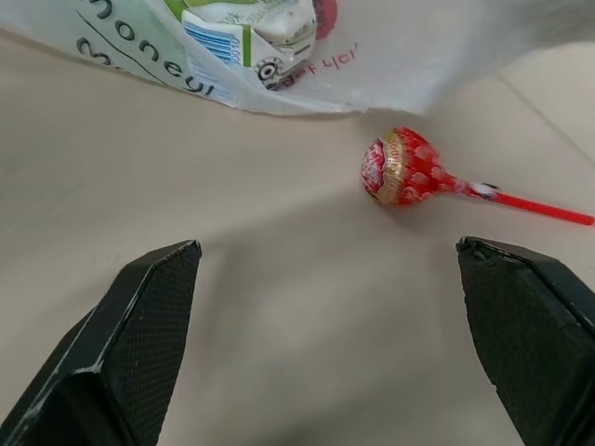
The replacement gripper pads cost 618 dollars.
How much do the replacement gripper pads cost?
618 dollars
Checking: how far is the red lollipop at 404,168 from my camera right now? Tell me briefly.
Estimated at 0.115 m.
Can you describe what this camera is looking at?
A lollipop in a shiny red wrapper with a red stick lies on a pale, smooth surface. Above it is a whitish plastic bag with printed lettering and some packaged items inside. Two dark gripper fingers reach in from the lower left and right.
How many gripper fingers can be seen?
Two gripper fingers are visible.
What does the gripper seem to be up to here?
It seems to be picking up a lollipop or putting one down near a plastic bag.
